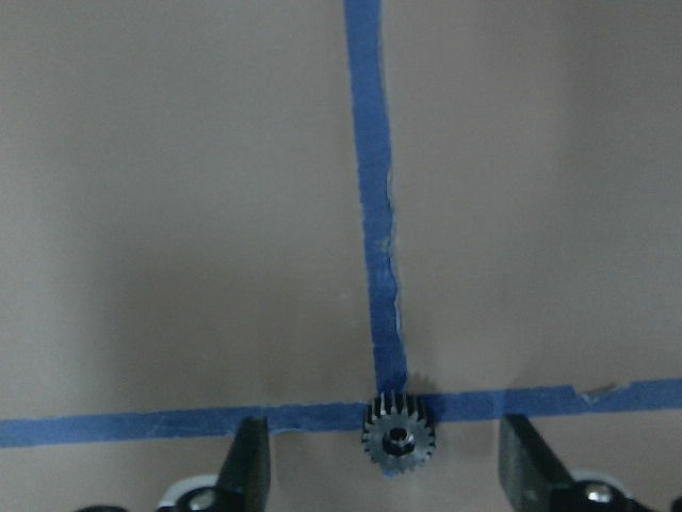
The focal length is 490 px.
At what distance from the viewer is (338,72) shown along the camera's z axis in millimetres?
137

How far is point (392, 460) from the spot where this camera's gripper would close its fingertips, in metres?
0.01

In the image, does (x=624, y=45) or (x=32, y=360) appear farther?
(x=32, y=360)

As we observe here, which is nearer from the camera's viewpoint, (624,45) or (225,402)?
(624,45)

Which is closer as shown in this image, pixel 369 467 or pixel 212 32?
pixel 212 32

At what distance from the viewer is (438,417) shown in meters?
0.15

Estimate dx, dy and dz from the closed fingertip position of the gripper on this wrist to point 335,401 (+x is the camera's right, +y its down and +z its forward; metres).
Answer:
(-0.015, -0.012, -0.004)

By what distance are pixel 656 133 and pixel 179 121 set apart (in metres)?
0.13

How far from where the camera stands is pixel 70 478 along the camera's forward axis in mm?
168

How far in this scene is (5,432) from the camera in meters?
0.17

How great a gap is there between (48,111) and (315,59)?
80mm

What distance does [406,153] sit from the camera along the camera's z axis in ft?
0.46

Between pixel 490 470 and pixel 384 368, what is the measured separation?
48mm

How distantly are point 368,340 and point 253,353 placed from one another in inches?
1.43

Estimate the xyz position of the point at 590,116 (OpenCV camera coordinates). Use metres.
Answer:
(0.068, -0.039, 0.135)

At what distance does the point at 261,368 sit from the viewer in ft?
0.51

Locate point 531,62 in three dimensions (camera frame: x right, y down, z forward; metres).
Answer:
(0.051, -0.053, 0.134)

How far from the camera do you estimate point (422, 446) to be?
0.489 ft

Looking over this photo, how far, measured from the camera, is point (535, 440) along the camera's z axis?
5.22 inches

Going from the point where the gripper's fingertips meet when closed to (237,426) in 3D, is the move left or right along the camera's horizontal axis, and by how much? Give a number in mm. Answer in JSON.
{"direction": "left", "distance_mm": 47}

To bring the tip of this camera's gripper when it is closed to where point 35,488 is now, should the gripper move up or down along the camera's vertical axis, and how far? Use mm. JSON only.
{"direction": "down", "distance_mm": 22}

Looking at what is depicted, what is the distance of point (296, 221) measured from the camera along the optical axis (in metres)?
0.15

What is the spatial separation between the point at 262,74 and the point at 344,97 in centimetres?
2.4

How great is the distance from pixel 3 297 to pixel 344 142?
11.9 centimetres

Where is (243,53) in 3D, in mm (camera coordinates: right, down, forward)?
(-28, -57, 138)
